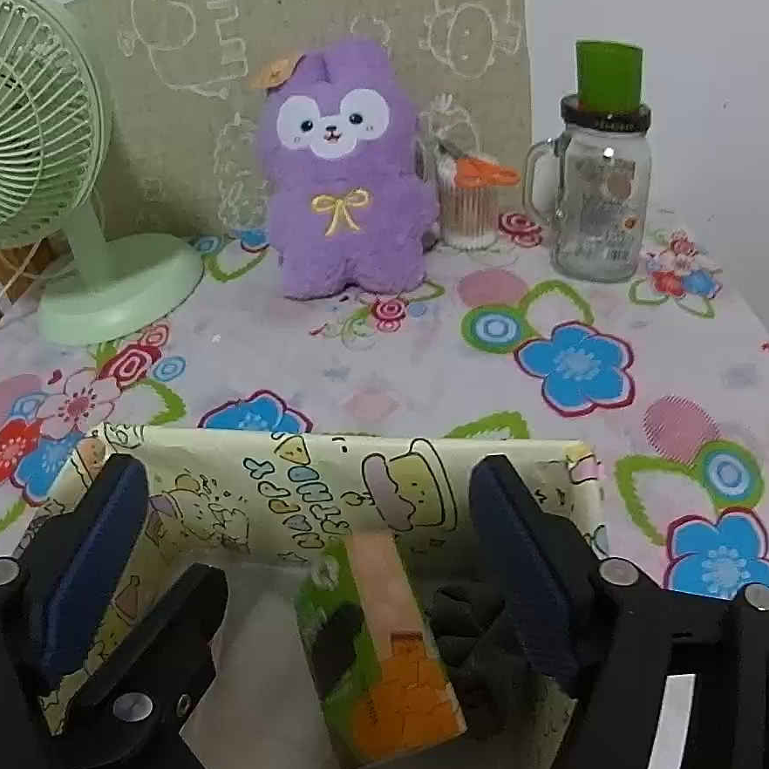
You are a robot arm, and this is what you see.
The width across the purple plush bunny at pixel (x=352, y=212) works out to 117mm.
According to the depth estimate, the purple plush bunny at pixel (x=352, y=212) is 396mm from the camera.
